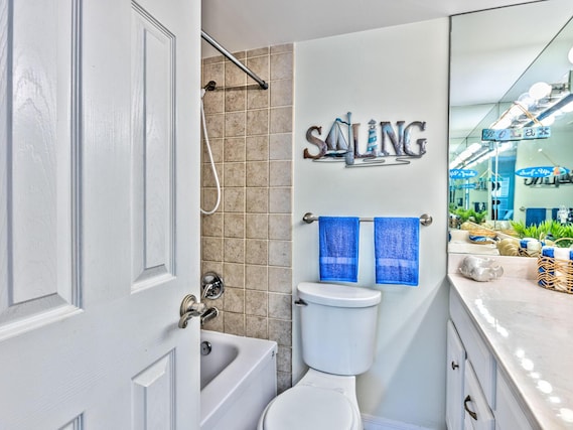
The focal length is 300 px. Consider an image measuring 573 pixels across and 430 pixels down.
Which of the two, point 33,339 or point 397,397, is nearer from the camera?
point 33,339

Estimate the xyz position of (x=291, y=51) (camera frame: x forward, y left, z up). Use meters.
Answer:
(1.72, -0.03, 0.95)

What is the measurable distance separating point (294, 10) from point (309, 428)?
1.82 metres

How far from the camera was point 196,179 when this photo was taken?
85 centimetres

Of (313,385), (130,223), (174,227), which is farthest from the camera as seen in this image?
(313,385)

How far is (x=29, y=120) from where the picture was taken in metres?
0.46

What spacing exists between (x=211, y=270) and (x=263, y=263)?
368mm

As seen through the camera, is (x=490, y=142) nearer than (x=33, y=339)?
No

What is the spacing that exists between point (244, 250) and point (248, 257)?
0.17 ft

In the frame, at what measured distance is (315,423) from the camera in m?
1.12

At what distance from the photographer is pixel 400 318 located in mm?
1575

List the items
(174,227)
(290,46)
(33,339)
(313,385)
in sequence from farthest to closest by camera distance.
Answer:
(290,46) > (313,385) > (174,227) > (33,339)

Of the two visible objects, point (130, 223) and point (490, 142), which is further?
point (490, 142)

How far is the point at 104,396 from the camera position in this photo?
0.56 metres

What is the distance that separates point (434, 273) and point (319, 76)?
1.26 metres

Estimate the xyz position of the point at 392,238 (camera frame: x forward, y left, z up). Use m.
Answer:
(1.53, -0.56, -0.12)

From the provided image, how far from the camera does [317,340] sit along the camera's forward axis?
1.55 meters

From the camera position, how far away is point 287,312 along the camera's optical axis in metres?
1.75

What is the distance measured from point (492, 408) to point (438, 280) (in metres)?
0.74

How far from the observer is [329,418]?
1145 mm

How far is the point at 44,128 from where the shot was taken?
0.48 m

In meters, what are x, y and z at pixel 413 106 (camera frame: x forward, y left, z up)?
(1.54, -0.67, 0.57)

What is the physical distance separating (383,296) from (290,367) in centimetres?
69
